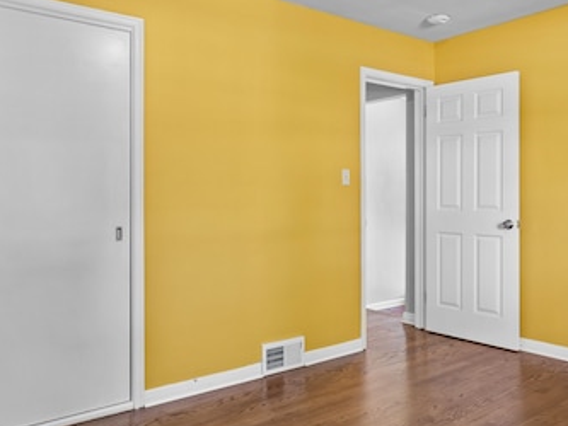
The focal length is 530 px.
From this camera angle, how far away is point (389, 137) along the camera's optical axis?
6128 mm

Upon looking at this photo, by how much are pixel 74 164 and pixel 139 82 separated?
60cm

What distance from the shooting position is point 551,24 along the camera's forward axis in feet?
12.8

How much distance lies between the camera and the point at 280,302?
370 cm

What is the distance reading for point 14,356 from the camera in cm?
267

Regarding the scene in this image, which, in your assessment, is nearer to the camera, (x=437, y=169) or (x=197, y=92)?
(x=197, y=92)

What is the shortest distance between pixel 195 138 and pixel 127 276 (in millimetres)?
921

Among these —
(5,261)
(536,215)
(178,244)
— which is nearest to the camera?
(5,261)

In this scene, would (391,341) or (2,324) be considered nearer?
(2,324)

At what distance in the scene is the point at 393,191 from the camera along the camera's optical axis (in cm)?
614

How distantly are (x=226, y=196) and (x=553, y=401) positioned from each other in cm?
230

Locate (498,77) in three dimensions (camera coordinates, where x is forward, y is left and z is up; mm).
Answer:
(4105, -1674, 1062)

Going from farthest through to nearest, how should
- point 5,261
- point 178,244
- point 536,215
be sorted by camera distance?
point 536,215 → point 178,244 → point 5,261

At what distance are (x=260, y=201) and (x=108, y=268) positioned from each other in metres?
1.10

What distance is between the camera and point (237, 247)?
136 inches

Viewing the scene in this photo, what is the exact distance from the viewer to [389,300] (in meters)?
6.10

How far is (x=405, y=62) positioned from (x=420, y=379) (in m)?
2.57

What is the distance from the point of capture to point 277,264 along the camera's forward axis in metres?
3.67

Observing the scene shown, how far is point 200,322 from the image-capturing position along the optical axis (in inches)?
130

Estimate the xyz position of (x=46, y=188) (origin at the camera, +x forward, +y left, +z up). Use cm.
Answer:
(273, 123, 13)

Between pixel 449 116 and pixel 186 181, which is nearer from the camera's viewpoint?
pixel 186 181

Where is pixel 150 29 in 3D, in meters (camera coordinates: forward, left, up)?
(3.05, 0.78, 1.07)

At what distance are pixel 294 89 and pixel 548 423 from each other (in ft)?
8.41
